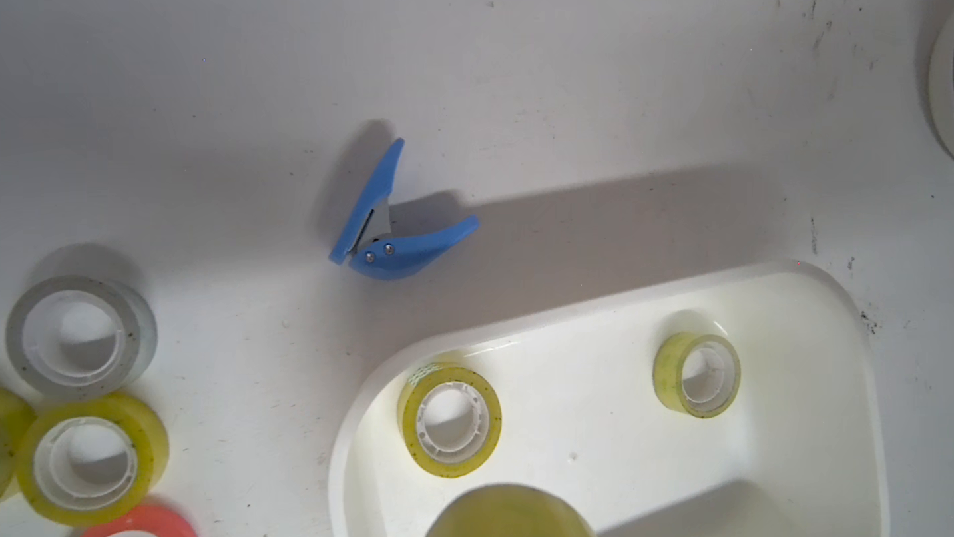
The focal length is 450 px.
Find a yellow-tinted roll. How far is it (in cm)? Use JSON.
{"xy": [96, 446], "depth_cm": 19.6}
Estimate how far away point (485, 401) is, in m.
0.214
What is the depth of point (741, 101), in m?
0.264
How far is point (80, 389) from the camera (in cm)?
17.9
